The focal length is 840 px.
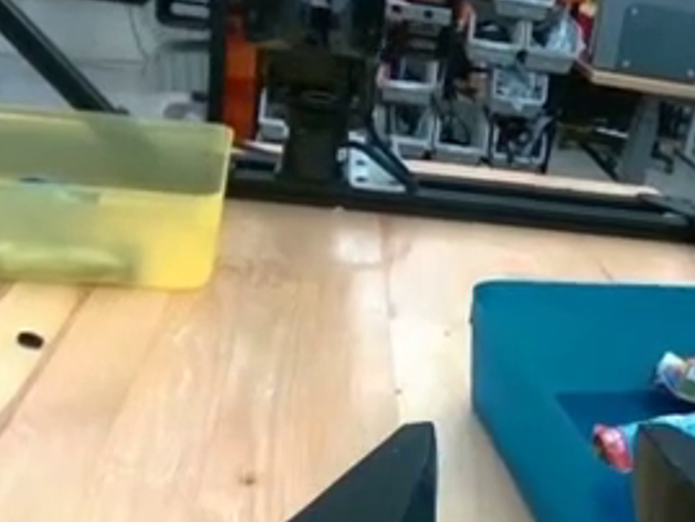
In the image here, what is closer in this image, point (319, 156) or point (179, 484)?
point (179, 484)

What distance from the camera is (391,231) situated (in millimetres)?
713

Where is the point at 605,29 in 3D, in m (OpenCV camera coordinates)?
(0.679, -0.606, 2.156)

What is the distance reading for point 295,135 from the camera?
73.4 cm

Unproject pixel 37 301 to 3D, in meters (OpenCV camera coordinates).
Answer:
(-0.187, 0.026, 0.539)

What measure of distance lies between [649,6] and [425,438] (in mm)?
2283

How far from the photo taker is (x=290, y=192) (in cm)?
75.5

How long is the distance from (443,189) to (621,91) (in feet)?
5.64

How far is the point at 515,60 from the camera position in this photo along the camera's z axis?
7.393ft

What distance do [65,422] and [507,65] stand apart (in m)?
2.03

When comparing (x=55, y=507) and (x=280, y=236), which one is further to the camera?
(x=280, y=236)

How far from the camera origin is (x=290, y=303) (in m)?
0.57

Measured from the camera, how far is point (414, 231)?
71.9cm

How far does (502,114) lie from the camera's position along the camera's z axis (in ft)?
7.72

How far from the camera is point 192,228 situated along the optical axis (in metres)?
0.56

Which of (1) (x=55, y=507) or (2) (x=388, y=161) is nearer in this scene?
(1) (x=55, y=507)

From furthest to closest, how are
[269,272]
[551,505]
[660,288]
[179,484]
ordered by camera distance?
1. [269,272]
2. [660,288]
3. [179,484]
4. [551,505]

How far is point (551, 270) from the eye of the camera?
26.24 inches

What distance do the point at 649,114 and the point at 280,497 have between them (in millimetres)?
2205

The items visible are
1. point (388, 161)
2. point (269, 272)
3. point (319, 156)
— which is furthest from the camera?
point (388, 161)

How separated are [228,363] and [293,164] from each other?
295 mm

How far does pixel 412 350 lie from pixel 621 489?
22.9 centimetres

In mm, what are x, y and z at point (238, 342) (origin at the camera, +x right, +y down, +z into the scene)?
(-63, 49, 510)
